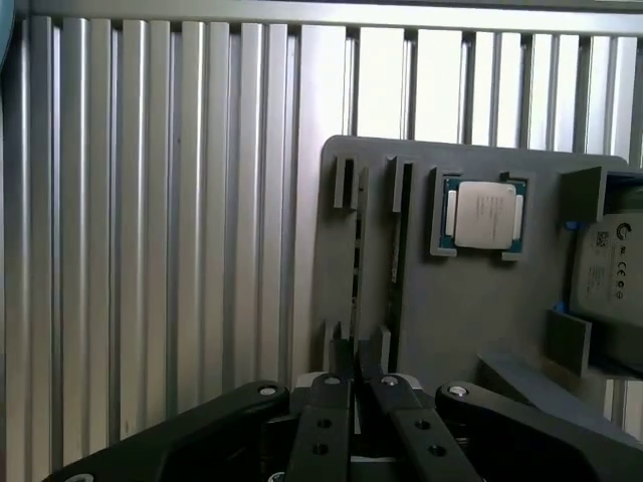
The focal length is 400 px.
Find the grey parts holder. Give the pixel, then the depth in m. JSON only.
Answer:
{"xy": [462, 320], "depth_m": 0.265}

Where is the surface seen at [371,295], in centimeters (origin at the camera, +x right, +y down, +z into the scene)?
(3.4, 3.3, 26.4)

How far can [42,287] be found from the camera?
0.270 meters

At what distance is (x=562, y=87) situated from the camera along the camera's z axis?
0.270m

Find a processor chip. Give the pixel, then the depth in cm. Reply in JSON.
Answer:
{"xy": [484, 213], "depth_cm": 24.9}

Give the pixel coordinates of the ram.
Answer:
(355, 266)

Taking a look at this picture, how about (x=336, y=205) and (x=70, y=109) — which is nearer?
(x=336, y=205)

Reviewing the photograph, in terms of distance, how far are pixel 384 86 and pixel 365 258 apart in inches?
4.64

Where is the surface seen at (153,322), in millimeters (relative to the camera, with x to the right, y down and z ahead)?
(-115, 53, 270)

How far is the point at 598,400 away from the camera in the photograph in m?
0.269

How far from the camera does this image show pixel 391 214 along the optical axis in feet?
0.861

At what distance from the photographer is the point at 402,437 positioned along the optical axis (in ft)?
0.267

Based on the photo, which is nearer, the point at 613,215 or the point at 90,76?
the point at 613,215

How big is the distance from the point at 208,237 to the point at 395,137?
0.474ft

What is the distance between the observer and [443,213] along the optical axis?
0.828ft

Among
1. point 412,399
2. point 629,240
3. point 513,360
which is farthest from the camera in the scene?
point 513,360

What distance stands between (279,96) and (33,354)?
0.808ft

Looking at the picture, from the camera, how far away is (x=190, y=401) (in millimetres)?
272

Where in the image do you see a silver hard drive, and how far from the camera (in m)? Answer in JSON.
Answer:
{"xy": [608, 266], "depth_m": 0.228}

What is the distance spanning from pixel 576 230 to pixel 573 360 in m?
0.086

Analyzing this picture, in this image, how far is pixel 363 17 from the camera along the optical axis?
26.7cm
